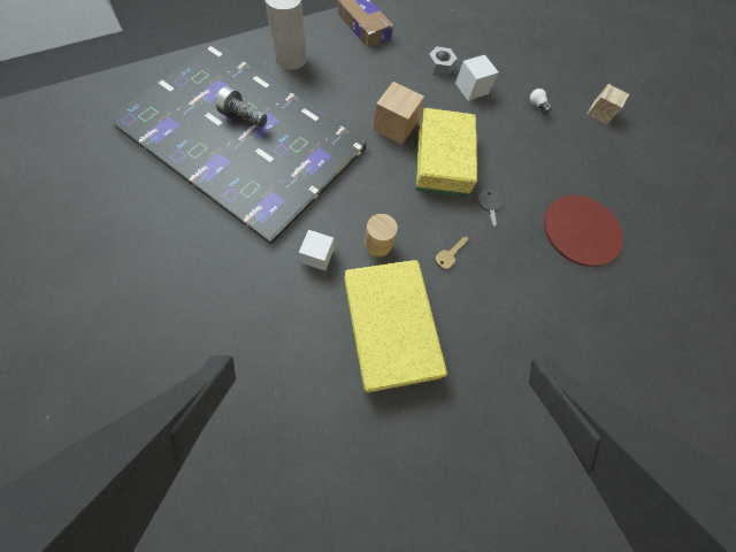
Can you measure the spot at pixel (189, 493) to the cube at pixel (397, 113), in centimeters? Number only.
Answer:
41.0
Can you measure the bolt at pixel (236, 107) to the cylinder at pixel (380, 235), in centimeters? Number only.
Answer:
21.9
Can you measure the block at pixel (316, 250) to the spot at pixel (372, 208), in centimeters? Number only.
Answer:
8.9
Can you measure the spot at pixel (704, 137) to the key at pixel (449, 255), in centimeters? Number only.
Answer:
40.5
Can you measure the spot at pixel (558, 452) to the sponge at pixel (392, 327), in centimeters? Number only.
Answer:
18.5
